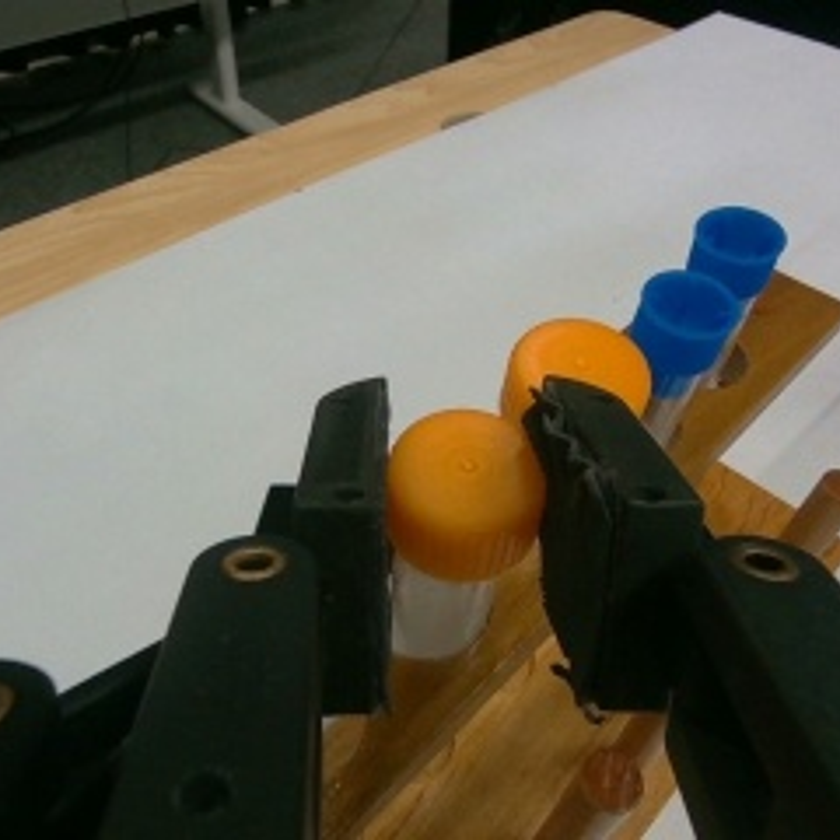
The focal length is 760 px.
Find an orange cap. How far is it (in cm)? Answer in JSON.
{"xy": [467, 484], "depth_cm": 8.4}
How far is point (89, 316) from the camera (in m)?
0.311
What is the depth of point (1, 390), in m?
0.281
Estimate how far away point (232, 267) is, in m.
0.336
